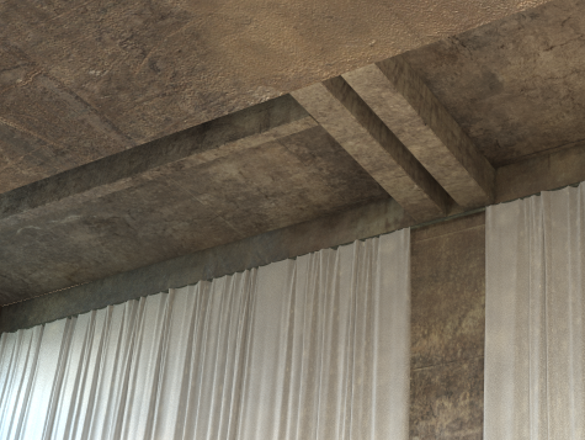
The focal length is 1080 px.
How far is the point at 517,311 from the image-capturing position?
12507 millimetres

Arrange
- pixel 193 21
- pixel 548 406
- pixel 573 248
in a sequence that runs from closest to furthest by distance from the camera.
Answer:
pixel 193 21 → pixel 548 406 → pixel 573 248

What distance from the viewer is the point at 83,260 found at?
1712 cm

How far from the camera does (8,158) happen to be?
4.82 meters

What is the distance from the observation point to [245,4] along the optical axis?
3.86m

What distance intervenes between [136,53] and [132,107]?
0.34 meters

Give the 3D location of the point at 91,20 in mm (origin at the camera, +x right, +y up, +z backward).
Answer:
(-711, 706, -4006)

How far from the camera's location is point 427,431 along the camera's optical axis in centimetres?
1261

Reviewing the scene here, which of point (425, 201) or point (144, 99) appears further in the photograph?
point (425, 201)

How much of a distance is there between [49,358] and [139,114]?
523 inches

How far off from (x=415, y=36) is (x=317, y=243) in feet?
37.2

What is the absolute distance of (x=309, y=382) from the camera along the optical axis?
45.3ft

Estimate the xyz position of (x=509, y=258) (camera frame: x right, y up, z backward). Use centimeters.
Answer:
(262, -46, -1296)

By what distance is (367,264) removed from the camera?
14.2m

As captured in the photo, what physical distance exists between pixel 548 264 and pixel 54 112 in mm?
9026

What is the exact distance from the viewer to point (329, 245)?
15.0m

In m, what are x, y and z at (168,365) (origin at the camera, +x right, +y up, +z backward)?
(-1.77, -2.08, -15.48)

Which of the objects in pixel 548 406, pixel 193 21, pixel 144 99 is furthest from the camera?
pixel 548 406

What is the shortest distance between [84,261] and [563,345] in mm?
8168

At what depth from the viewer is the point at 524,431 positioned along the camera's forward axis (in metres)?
11.8

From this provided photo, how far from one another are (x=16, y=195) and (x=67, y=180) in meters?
0.96

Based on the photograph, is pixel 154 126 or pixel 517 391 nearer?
pixel 154 126

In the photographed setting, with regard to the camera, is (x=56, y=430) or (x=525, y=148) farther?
(x=56, y=430)
